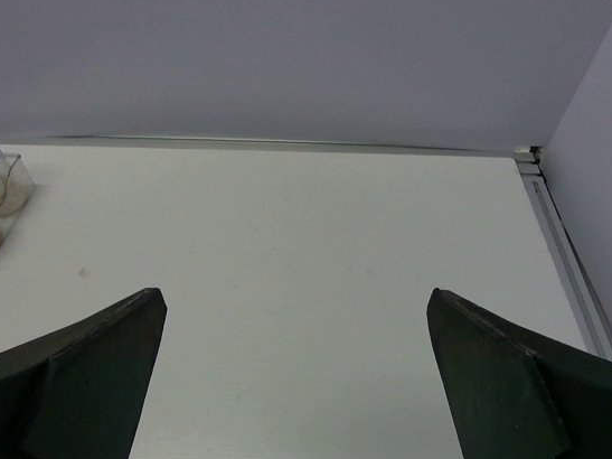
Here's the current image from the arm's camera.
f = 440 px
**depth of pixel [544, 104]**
68.4 centimetres

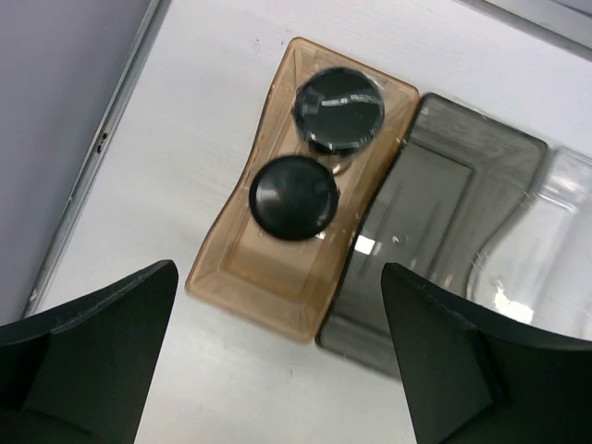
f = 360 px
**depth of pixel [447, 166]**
26.8 centimetres

